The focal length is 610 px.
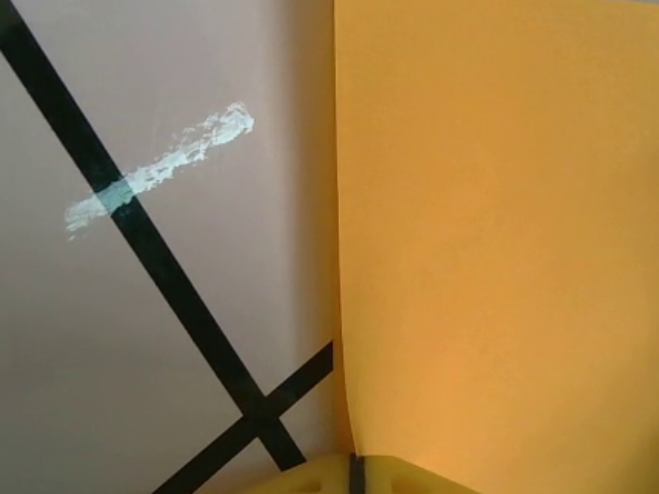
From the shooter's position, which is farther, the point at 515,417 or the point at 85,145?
the point at 515,417

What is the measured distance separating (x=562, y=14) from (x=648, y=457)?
0.101m

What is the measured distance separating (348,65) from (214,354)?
0.149 ft

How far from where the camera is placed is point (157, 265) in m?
0.077

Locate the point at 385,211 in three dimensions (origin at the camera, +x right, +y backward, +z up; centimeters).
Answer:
(0.9, -9.4, 0.5)

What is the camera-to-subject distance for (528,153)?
4.34 inches

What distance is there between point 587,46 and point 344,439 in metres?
0.087

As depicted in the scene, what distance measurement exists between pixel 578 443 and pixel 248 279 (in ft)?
0.269

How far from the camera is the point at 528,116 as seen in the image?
0.360 ft

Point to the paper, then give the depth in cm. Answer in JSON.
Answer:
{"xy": [521, 230], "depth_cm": 11.0}

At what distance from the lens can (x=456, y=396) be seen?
103 millimetres

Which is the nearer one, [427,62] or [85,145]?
[85,145]

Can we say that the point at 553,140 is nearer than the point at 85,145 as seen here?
No

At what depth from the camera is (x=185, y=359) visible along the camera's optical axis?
0.079 metres

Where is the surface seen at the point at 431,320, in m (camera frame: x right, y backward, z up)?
(0.017, -0.100, -0.012)

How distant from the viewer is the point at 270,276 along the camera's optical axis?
0.085 m

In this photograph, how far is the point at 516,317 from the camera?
4.36 inches

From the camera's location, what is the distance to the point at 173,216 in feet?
0.255
